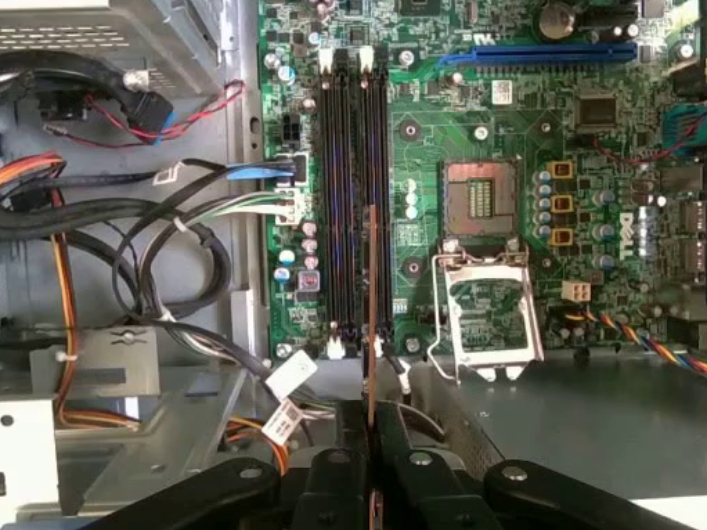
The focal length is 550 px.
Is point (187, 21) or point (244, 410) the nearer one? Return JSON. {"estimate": "point (187, 21)"}
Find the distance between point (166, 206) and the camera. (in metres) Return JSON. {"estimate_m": 0.253}
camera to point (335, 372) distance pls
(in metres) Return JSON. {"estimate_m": 0.313}
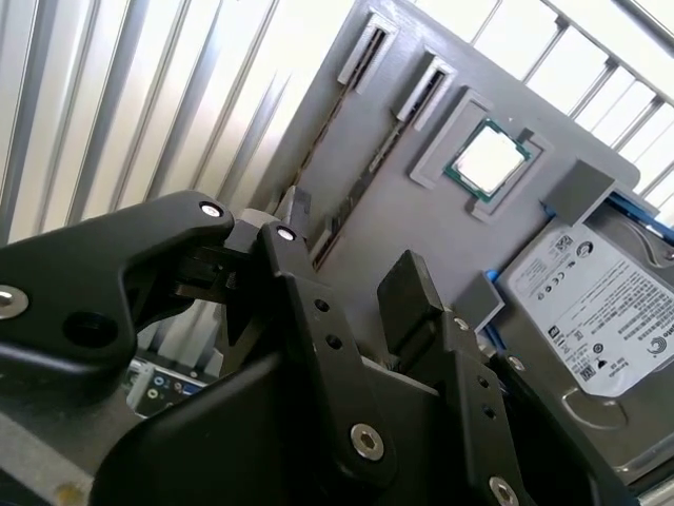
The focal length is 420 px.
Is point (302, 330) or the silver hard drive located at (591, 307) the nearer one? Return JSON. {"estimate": "point (302, 330)"}
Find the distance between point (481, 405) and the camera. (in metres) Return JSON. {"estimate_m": 0.085}
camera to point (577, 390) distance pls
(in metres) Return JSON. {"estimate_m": 0.202}
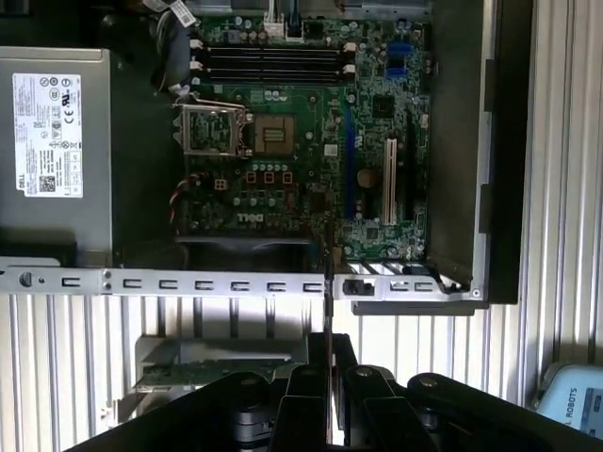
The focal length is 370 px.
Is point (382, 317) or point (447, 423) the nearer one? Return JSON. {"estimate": "point (447, 423)"}
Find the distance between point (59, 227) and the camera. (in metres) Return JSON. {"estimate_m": 0.239}
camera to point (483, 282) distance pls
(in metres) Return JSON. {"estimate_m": 0.234}
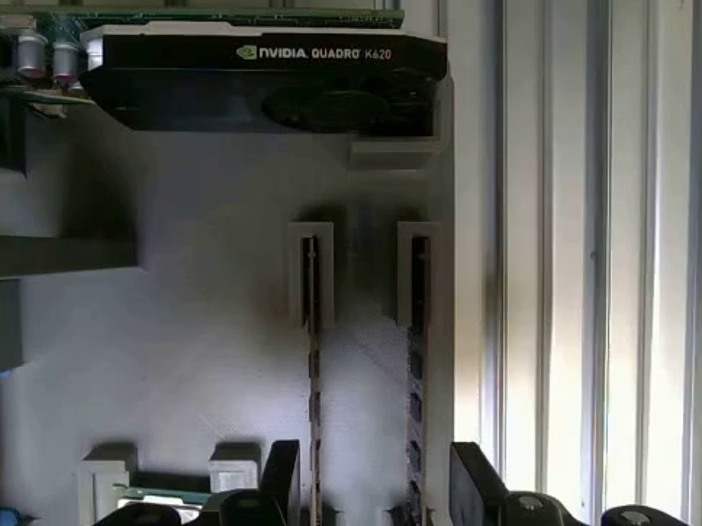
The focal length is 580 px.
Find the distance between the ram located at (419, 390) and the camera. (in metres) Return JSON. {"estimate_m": 0.207}
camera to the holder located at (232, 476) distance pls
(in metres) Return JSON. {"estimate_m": 0.200}
